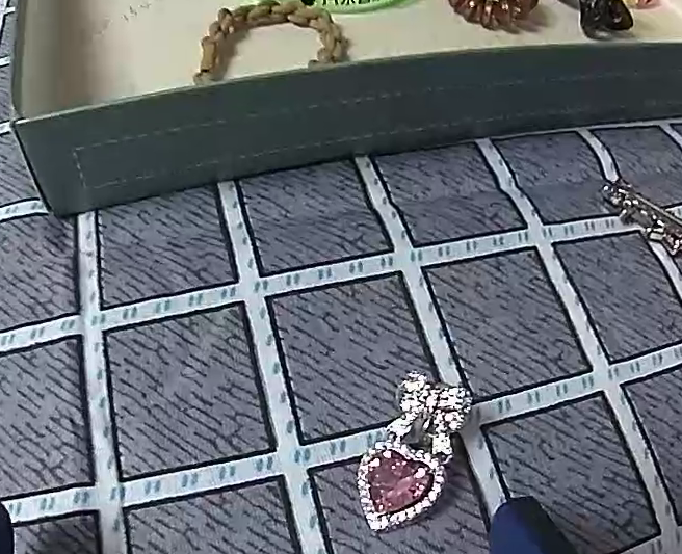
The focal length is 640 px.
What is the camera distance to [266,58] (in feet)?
0.673

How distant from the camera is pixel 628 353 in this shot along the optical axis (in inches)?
5.96

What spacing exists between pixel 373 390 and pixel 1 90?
0.166m

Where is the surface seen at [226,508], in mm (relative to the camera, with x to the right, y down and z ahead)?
(-22, 47, 122)

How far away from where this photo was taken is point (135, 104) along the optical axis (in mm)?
141

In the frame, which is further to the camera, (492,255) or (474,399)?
(492,255)

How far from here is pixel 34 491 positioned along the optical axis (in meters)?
0.119

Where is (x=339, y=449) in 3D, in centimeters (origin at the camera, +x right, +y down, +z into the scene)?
(0.0, 3.6, 13.2)

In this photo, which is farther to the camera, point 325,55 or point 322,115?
point 325,55

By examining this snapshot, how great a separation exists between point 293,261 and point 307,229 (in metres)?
0.011

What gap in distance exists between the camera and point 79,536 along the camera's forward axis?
0.375 ft

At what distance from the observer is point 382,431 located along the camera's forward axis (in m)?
0.135

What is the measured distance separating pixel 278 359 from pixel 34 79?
0.345 feet

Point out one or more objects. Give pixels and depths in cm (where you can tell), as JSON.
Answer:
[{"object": "pink heart stone", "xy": [407, 468], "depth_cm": 12.3}, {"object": "braided tan bracelet", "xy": [270, 35]}]

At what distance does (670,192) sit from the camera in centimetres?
18.8

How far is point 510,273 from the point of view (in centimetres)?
16.3

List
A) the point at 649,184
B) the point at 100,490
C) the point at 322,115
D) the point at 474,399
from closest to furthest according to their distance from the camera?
the point at 100,490 → the point at 474,399 → the point at 322,115 → the point at 649,184

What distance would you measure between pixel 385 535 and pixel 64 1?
22.7 cm
